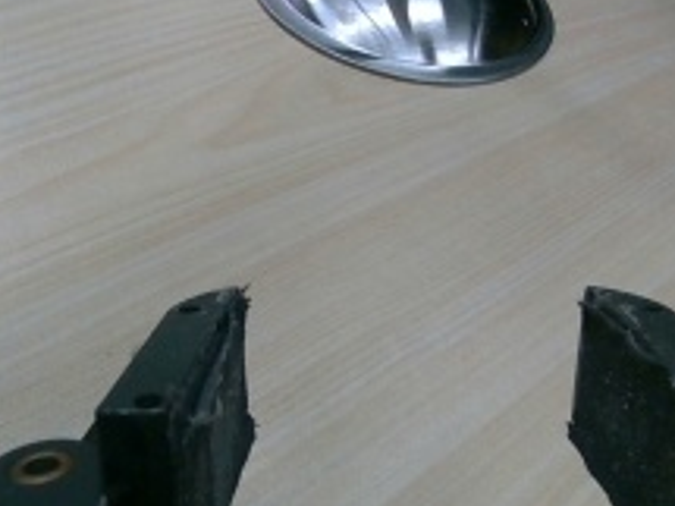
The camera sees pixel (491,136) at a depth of 27.4 centimetres.
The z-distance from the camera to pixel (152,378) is 7.6 centimetres.
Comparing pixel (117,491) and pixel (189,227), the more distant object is pixel (189,227).
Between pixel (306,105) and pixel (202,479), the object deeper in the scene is pixel (306,105).
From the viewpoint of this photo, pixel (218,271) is 20.6 centimetres away.
